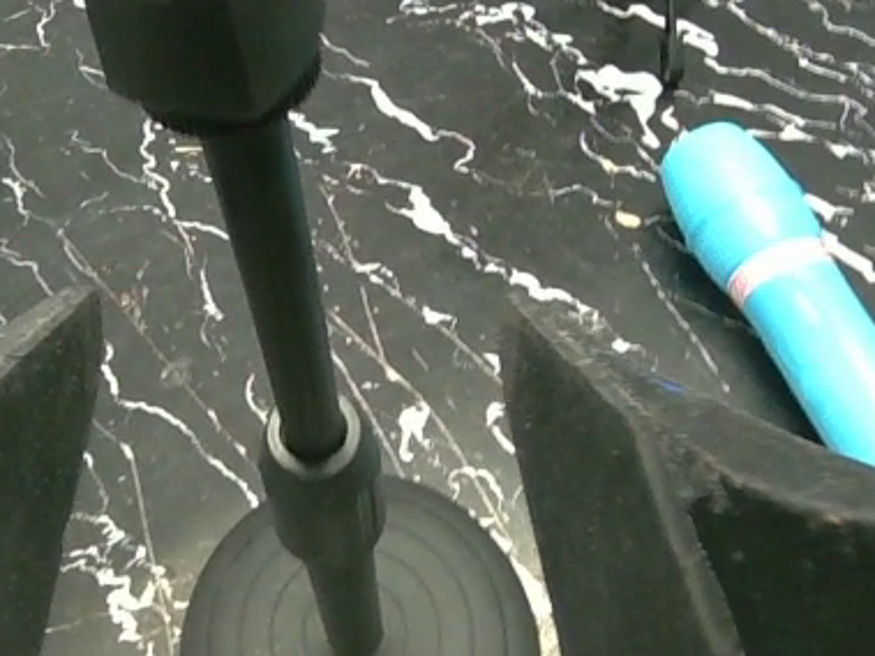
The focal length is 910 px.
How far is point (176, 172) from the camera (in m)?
0.43
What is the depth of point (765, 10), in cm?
46.2
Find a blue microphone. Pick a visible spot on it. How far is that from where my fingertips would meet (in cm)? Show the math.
Where the fingertips would meet: at (299, 314), depth ≈ 14.9 cm
Blue microphone: at (739, 209), depth ≈ 32.9 cm
Forward = object depth − fingertip depth = 32.9 − 14.9 = 18.0 cm
Right of the fingertips ≈ 15.9 cm
Down from the fingertips ≈ -1.6 cm
Distance = √(forward² + right² + down²) = √(18.0² + 15.9² + (-1.6)²) = 24.1 cm
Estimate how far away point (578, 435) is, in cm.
11.2
